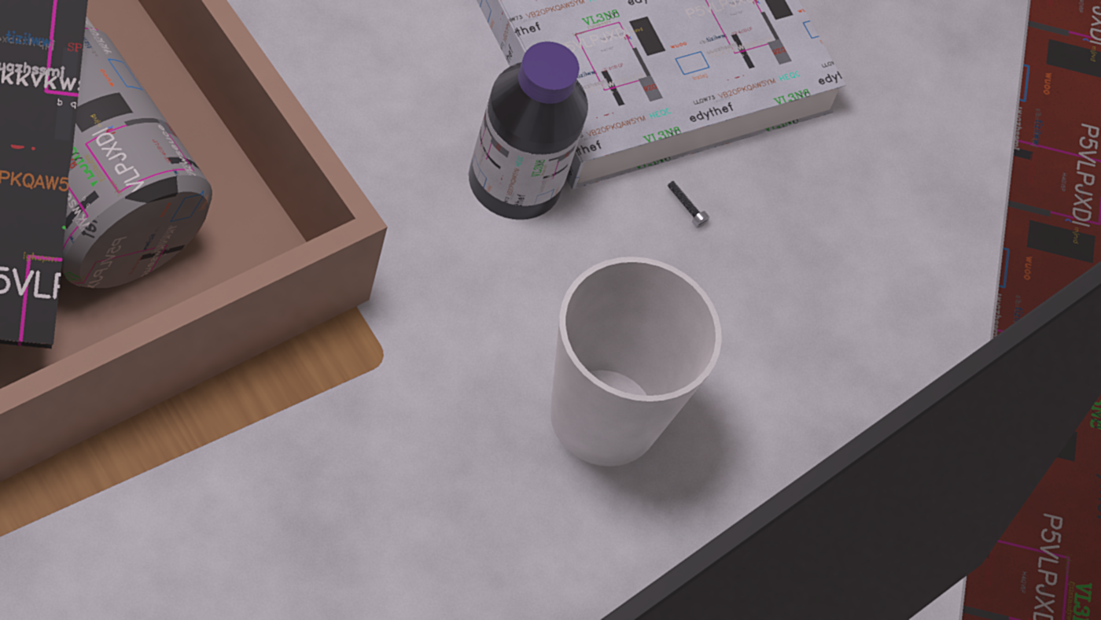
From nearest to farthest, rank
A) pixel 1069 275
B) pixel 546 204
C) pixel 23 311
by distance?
pixel 23 311
pixel 546 204
pixel 1069 275

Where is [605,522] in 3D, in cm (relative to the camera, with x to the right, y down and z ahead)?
(2.8, 10.9, 157.4)

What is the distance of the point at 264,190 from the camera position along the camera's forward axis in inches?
64.30

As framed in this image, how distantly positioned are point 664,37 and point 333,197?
0.789 feet

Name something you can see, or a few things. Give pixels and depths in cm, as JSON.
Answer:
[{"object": "cup", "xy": [629, 351], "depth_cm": 159.8}]

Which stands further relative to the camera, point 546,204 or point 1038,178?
point 1038,178

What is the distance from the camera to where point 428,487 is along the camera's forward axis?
5.136 ft

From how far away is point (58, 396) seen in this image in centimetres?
148.3

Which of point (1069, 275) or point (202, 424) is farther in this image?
point (1069, 275)

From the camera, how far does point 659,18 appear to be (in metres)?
1.705

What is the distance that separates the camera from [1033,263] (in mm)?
2652

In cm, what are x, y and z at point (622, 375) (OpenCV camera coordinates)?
(3.8, 3.5, 161.4)

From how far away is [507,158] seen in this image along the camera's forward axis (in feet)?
5.278

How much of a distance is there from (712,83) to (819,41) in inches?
2.86

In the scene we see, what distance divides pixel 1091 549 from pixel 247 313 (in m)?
1.169

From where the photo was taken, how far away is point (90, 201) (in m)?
1.519

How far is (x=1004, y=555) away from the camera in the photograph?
250.3 centimetres

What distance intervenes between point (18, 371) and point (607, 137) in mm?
344
